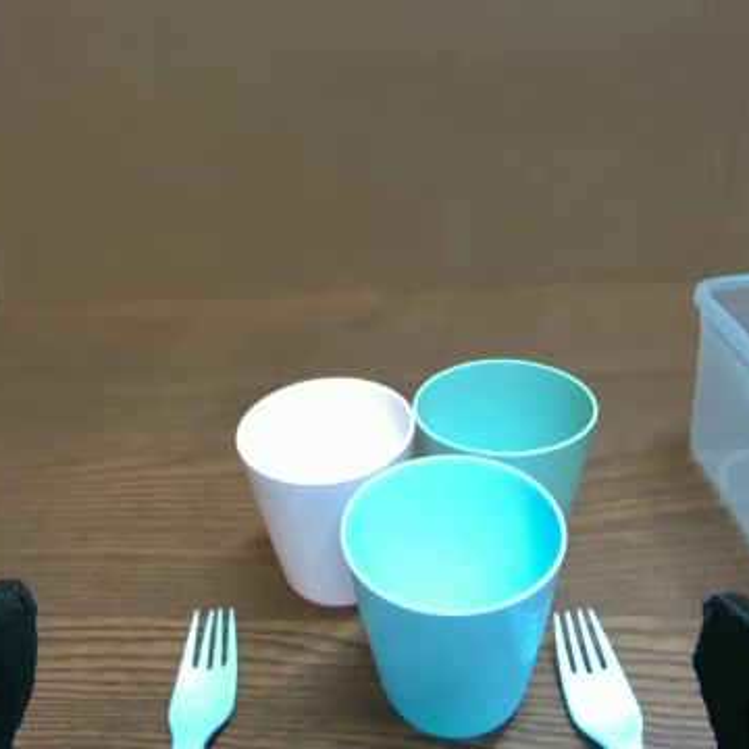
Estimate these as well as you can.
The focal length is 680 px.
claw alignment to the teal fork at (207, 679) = 0.067 m to the left; 0.159 m down
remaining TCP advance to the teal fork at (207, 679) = 0.121 m
